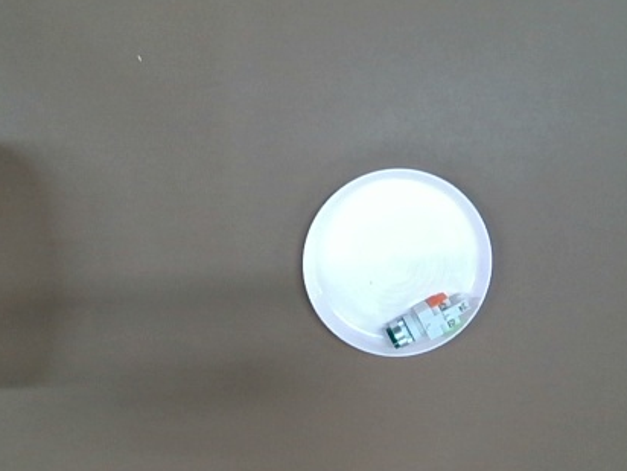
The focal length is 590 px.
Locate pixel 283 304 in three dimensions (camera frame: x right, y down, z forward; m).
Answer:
(-0.030, 0.070, 0.597)

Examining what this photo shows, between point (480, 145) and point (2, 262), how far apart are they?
498mm

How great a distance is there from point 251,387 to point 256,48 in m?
0.34

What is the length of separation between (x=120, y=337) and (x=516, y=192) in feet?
1.40

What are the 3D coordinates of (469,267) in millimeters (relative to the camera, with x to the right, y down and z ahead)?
(155, 32, 585)

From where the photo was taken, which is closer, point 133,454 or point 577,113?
point 577,113

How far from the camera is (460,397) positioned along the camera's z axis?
23.51 inches

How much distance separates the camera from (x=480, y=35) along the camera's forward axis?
573mm

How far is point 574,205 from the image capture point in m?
0.58

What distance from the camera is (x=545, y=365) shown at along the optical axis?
0.59m

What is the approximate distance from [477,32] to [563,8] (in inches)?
3.28

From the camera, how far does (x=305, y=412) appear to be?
604 mm

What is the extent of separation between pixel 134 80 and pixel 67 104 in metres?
0.07

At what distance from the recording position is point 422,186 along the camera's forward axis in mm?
580

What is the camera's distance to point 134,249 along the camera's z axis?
0.60 metres

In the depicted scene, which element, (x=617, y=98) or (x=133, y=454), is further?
(x=133, y=454)

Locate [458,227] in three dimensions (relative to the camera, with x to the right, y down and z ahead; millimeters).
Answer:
(143, -7, 582)

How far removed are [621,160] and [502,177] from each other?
0.12m

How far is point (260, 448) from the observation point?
608 millimetres

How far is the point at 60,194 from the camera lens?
0.60m
